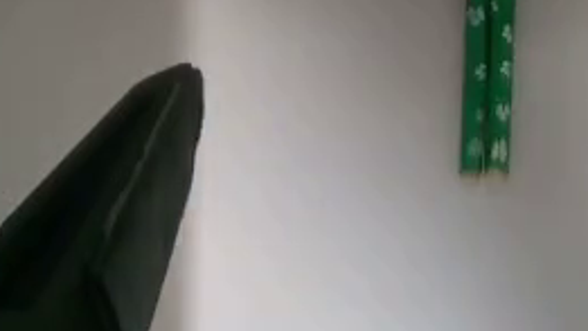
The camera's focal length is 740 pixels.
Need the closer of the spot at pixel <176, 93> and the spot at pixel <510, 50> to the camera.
The spot at pixel <176, 93>.

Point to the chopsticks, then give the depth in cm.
<490, 43>, 21.9 centimetres

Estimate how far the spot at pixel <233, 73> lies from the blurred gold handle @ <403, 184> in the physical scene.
I don't see a blurred gold handle.

